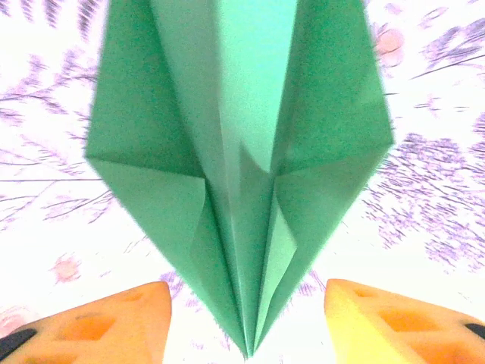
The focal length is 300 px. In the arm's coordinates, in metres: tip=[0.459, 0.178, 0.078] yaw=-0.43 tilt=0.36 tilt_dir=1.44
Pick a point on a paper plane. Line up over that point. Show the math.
Paper plane: at (242, 152)
Going straight down, the gripper lands at: (255, 261)
Offset right in the image ≈ -0.005 m
Offset up in the image ≈ 0.044 m
Image right, in the arm's axes = (cos(yaw), sin(yaw)) = (cos(-0.43), sin(-0.43)) = (0.909, -0.417)
Image up, in the arm's axes = (-sin(yaw), cos(yaw)) = (0.417, 0.909)
Move = offset right * image right + offset up * image up = -0.005 * (0.909, -0.417) + 0.044 * (0.417, 0.909) = (0.014, 0.042) m
Target = tip + move = (0.459, 0.178) + (0.014, 0.042) = (0.473, 0.220) m
Length of the move = sqrt(0.014^2 + 0.042^2) = 0.044 m
Lined up before the move (within 0.02 m)? 0.044 >= 0.02, so no
